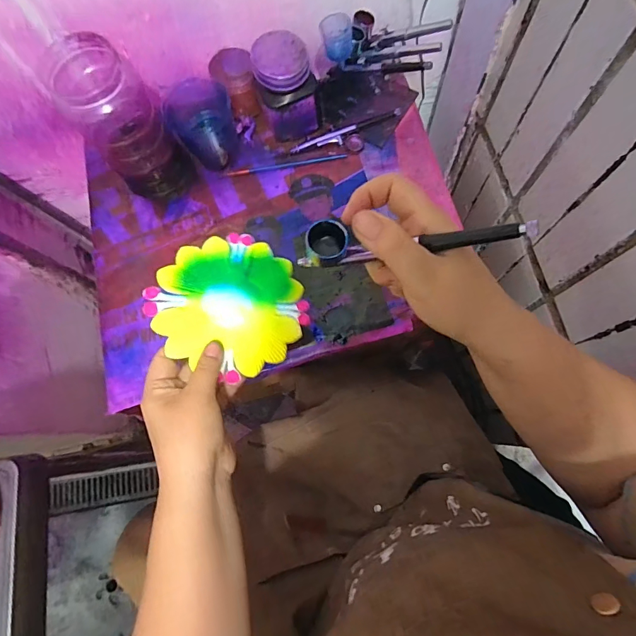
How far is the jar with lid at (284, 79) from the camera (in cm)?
48.4
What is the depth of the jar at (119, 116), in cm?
42.9
